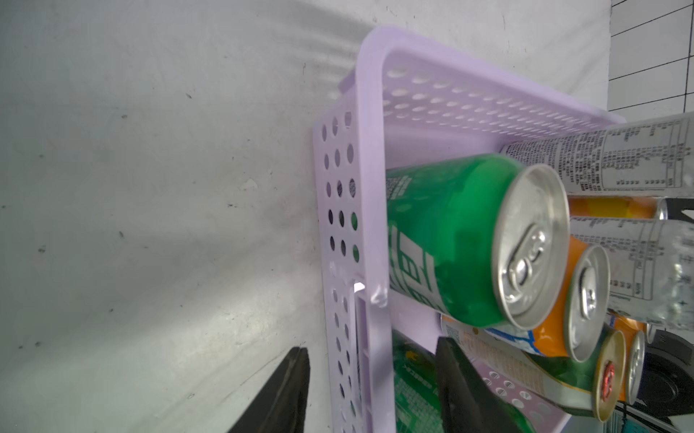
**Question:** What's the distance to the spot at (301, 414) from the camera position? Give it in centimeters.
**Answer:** 7.0 cm

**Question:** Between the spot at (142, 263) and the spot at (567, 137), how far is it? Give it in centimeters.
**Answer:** 34.5 cm

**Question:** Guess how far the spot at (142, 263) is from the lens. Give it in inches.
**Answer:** 4.4 in

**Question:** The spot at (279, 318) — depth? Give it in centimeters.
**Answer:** 15.2 cm

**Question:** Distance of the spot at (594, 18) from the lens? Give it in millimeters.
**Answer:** 413 mm

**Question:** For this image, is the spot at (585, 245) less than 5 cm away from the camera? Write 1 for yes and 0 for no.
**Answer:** 0

